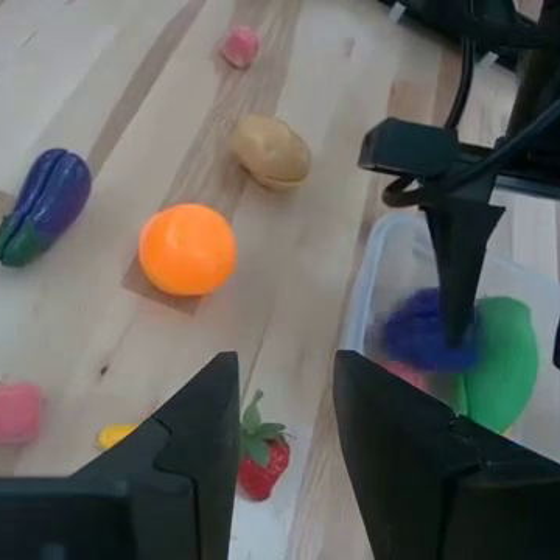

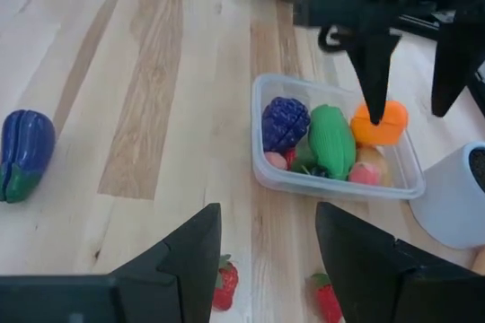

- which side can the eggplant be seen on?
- Left
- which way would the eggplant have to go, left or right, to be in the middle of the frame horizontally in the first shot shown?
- Right
